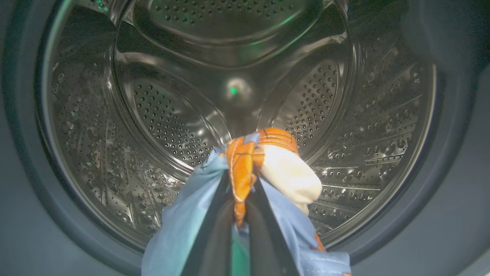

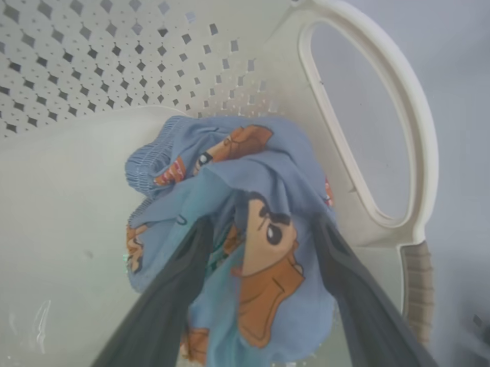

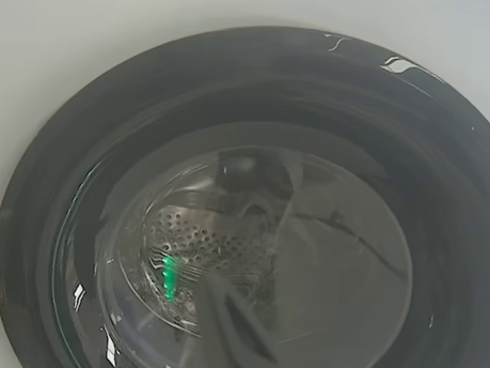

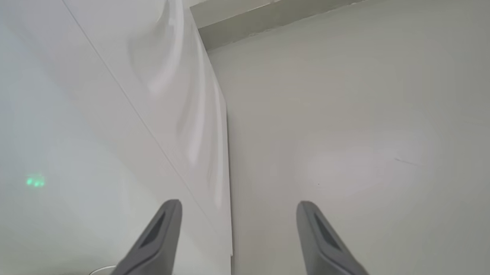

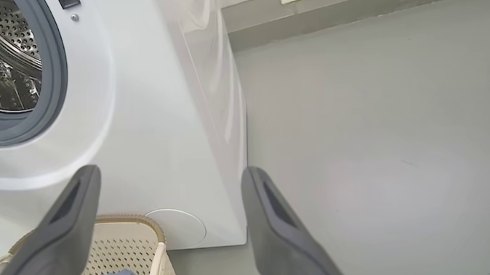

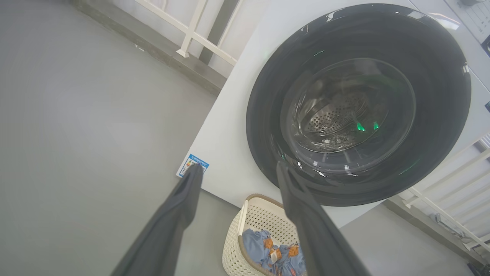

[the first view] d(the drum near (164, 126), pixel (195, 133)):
66 mm
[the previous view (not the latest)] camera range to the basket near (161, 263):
456 mm
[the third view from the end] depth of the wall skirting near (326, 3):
923 mm
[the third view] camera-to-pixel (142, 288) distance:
576 mm
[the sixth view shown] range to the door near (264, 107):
438 mm
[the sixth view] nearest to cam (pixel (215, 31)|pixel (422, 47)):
Pixel (422, 47)
